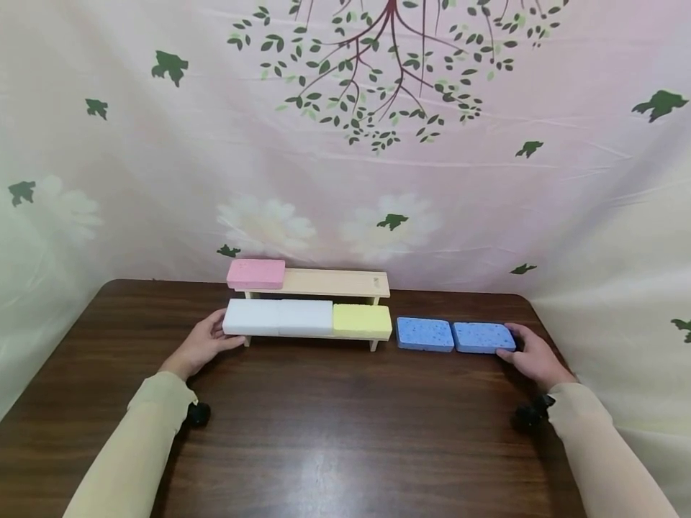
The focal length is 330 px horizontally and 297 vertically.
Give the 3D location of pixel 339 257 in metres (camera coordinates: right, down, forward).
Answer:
(-0.013, -0.003, 0.668)

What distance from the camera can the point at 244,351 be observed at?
25.63 inches

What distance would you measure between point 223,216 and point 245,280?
0.444 feet

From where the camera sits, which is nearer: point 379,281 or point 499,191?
point 499,191

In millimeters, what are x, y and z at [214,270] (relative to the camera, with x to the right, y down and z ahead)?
(-285, 28, 705)

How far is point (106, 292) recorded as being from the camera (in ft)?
2.432

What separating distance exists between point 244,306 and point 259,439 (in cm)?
24.5

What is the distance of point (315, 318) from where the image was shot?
2.034 feet

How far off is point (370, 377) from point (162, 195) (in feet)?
1.702

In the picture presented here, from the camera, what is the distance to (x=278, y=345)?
663 mm

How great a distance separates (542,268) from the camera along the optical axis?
73.4cm

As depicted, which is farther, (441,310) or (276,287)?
(441,310)

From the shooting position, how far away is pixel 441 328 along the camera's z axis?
0.693 m

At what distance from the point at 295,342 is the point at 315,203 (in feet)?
1.057

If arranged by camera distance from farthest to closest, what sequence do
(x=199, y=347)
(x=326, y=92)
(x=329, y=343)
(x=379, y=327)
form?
(x=329, y=343)
(x=379, y=327)
(x=199, y=347)
(x=326, y=92)

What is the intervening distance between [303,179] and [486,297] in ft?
1.862

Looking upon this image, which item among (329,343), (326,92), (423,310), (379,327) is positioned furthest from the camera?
(423,310)

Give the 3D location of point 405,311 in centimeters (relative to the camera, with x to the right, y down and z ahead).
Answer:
(13.2, 12.8, 74.7)

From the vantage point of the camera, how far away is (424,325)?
0.695 metres

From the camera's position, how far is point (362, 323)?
24.39 inches

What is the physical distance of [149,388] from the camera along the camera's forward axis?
460 mm

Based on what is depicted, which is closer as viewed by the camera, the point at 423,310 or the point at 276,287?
the point at 276,287

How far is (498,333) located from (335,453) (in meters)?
0.407
